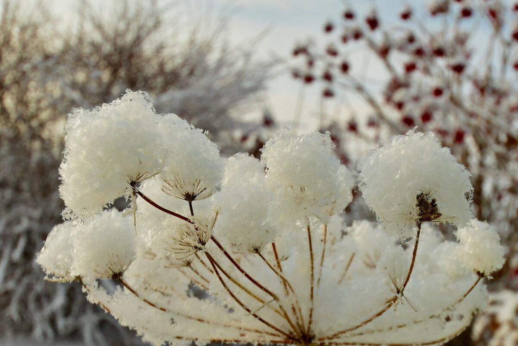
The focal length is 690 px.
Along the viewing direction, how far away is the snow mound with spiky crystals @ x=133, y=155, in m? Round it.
0.15 meters
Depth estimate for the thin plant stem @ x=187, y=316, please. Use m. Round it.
0.21 meters
